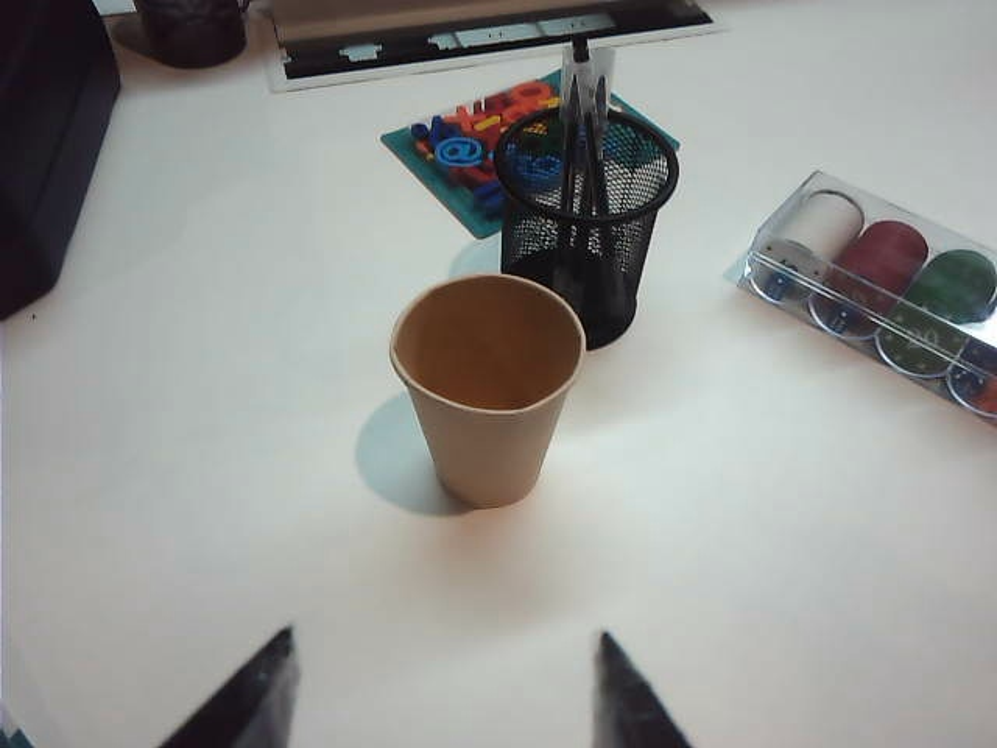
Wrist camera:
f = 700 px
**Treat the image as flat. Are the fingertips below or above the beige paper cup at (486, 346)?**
below

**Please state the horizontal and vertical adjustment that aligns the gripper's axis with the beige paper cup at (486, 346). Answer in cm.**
left by 0.5cm / down by 6.7cm

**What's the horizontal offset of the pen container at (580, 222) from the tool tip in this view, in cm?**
right by 3.8cm

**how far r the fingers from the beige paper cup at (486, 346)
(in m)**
0.236m

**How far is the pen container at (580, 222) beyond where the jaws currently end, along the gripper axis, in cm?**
25.0cm

